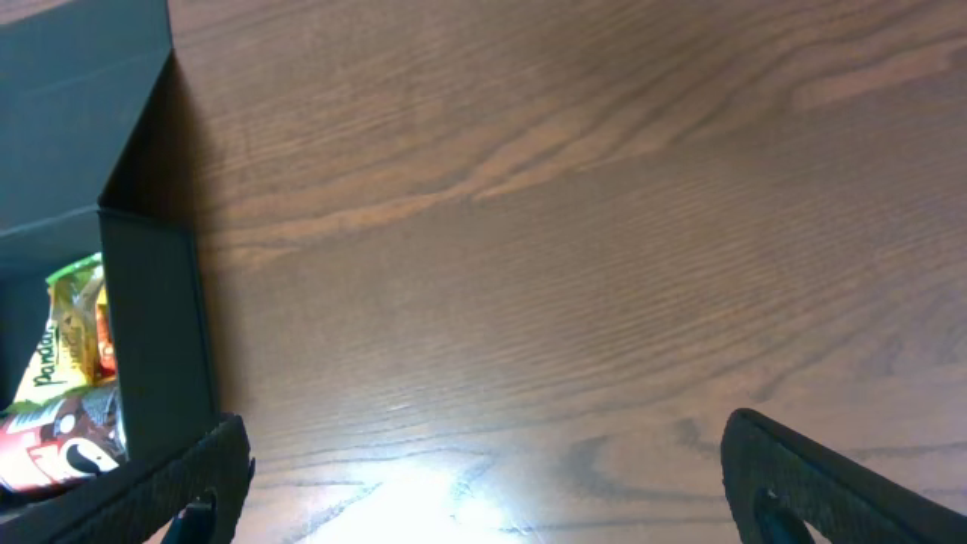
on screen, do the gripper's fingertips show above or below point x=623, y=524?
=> Above.
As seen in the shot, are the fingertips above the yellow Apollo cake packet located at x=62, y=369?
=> No.
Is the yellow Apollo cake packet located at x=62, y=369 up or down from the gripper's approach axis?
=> Down.
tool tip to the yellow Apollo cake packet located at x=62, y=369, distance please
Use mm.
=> About 372 mm.
